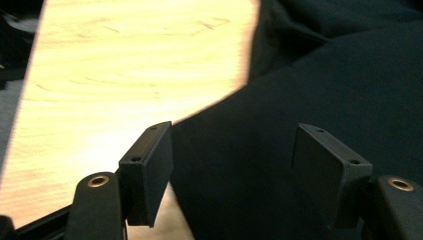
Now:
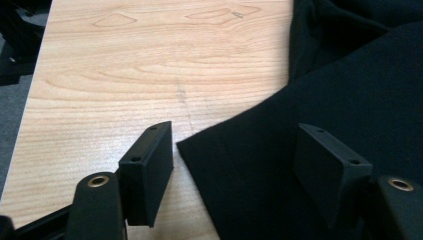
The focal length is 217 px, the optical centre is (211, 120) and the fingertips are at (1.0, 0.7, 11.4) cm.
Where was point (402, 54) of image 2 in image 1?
[338, 60]
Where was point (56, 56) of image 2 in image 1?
[46, 63]
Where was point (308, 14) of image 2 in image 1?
[266, 26]
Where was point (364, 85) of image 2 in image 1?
[308, 85]
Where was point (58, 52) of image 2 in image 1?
[48, 60]
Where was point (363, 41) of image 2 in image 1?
[311, 49]
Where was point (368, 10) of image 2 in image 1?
[317, 23]
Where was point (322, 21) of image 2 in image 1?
[277, 32]
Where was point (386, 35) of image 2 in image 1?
[325, 44]
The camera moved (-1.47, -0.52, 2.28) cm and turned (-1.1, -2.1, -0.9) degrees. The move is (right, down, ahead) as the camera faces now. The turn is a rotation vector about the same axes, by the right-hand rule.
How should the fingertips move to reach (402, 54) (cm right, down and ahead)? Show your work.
In image 1: (338, 60)
Lens distortion: small
With the camera's turn undone = (338, 60) rotated by (1.1, 2.1, 0.9) degrees = (351, 56)
Parallax in x = 351 - 402 = -51 px
Pixels from centre = 351 - 211 = 140 px
Depth = (focal length * move right - pixels from centre * move ahead) / parallax = (217 * (-1.47) - 140 * 2.28) / (-51) = (-318.99 - 319.2) / (-51) = -638.19 / (-51) = 12.5 cm
Right of the camera = (x - centre x) * depth / focal length = (402 - 211) * 12.5 / 217 = 11.0 cm
Down from the camera = (y - centre y) * depth / focal length = (54 - 120) * 12.5 / 217 = -3.8 cm
From the fingertips = (right, down, depth) - fingertips = (11.0, -3.8, 12.5) - (1.0, 0.7, 11.4) = (10.0, -4.5, 1.1) cm
Between the fingers? no
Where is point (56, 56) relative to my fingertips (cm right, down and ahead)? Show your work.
In image 1: (46, 63)
Lens distortion: small
With the camera's turn undone = (46, 63) rotated by (1.1, 2.1, 0.9) degrees = (58, 58)
Parallax in x = 58 - 56 = 2 px, too small to triangulate
Depth: about 14.3 cm
Right of the camera = (x - centre x) * depth / focal length = (56 - 211) * 14.3 / 217 = -10.2 cm
Down from the camera = (y - centre y) * depth / focal length = (56 - 120) * 14.3 / 217 = -4.2 cm
From the fingertips = (right, down, depth) - fingertips = (-10.2, -4.2, 14.3) - (1.0, 0.7, 11.4) = (-11.2, -4.9, 2.9) cm
Between the fingers? no
